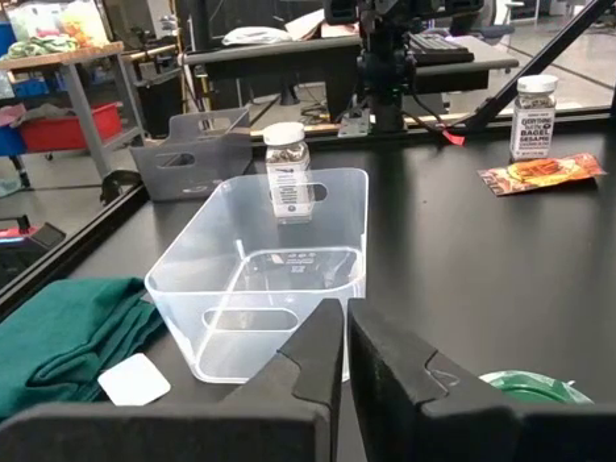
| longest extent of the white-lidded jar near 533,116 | 10.5 cm |
